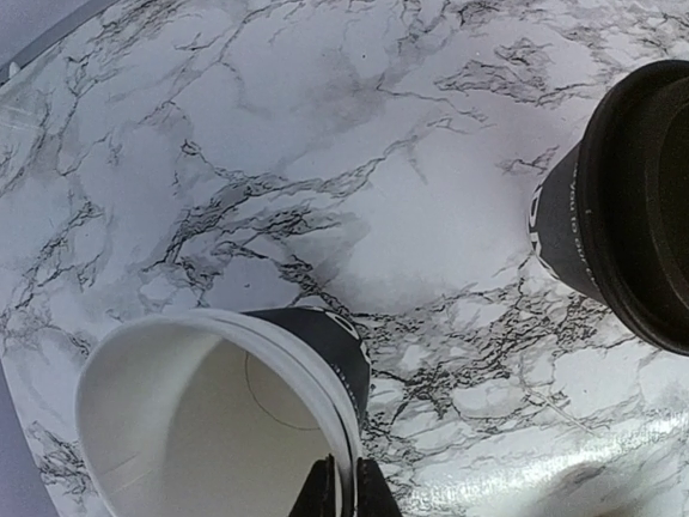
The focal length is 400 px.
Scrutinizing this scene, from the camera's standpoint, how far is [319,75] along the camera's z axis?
212mm

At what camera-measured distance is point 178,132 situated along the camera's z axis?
227mm

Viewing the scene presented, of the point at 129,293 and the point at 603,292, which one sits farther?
the point at 129,293

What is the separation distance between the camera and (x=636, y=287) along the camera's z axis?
0.280ft

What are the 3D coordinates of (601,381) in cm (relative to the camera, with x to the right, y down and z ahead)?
(14.5, 6.9, 19.0)

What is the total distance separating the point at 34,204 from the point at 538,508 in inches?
16.39

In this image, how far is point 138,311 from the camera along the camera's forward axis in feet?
0.769

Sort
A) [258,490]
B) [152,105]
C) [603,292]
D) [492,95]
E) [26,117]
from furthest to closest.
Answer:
[26,117], [152,105], [492,95], [258,490], [603,292]

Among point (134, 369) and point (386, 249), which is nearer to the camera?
point (134, 369)

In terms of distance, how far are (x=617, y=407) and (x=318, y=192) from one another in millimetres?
214

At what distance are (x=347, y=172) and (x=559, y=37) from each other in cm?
15.1

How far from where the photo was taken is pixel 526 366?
0.648 feet

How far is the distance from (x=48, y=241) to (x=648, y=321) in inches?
13.63

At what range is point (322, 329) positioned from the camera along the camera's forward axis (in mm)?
183

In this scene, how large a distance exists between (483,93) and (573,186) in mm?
121

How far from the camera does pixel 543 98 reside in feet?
0.632

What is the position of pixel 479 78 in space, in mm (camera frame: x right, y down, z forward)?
(74, -99, 198)

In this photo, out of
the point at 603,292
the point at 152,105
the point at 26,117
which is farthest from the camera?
the point at 26,117

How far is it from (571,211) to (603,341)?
0.431 ft

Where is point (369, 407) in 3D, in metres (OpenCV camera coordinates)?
(0.014, 0.082, 0.212)

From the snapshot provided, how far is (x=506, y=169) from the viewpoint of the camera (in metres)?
0.197

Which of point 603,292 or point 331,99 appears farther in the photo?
point 331,99

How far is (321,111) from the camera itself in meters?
0.213
